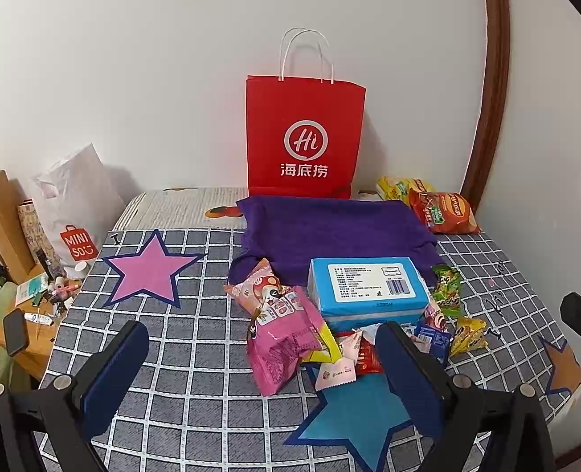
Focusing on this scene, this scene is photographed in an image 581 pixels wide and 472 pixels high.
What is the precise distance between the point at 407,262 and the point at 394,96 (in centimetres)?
44.6

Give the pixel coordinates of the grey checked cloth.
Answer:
(196, 385)

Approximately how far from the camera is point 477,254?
20.13 inches

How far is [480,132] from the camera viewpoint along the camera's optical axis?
647mm

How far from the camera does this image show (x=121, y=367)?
2.82 inches

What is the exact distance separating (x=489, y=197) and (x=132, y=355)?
3.076ft

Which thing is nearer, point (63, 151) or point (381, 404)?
point (381, 404)

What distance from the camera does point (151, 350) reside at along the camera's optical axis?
29.0cm

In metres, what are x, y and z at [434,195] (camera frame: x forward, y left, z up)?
(0.564, -0.332, 0.095)

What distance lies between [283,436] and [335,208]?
1.445ft

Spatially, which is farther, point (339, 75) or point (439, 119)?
point (439, 119)

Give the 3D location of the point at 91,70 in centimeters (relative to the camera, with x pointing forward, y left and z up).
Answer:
(42.2, 44.8, 39.7)

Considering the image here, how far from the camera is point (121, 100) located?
1.601 ft

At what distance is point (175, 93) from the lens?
1.673 feet

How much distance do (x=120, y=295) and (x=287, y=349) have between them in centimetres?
26.7

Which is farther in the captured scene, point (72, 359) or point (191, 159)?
point (191, 159)

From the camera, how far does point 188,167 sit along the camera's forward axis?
617mm

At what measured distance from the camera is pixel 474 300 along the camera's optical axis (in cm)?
39.6
